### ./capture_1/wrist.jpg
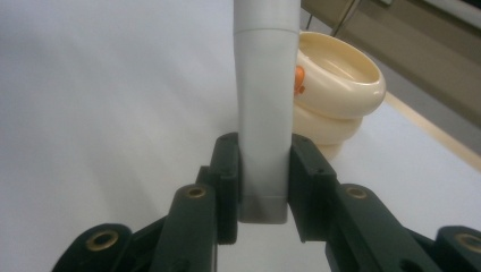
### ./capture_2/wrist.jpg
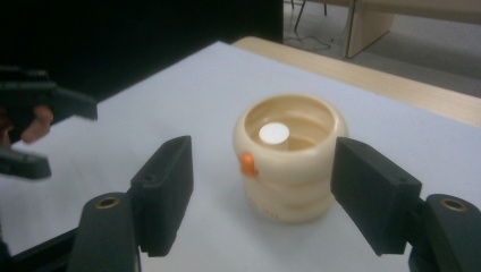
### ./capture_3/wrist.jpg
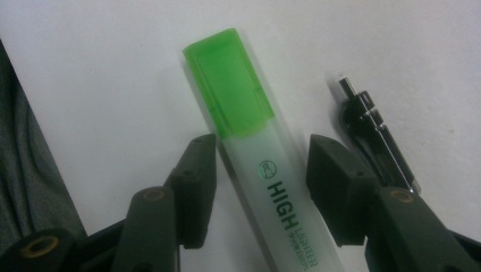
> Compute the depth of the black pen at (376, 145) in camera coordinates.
10.5 centimeters.
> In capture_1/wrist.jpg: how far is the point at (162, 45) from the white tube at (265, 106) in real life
29.0 centimeters.
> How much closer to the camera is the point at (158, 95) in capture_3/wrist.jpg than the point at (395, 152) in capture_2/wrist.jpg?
18.6 centimeters.
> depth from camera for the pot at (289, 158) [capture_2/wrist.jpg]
18.7 centimeters.
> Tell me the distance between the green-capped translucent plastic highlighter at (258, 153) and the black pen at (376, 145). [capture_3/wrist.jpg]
5.2 centimeters.
